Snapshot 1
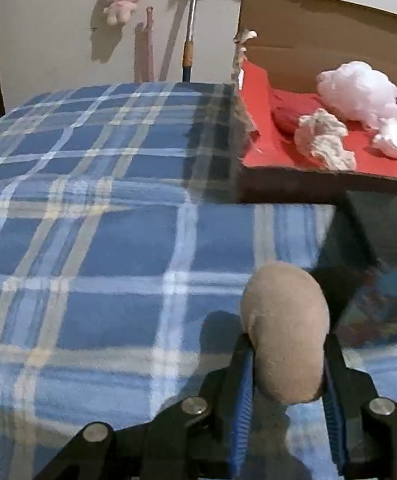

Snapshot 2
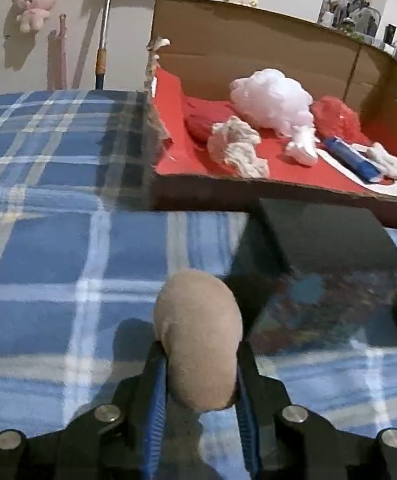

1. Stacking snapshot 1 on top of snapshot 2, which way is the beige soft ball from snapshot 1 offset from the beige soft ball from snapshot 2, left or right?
Right.
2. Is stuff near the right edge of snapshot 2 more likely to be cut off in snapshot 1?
Yes.
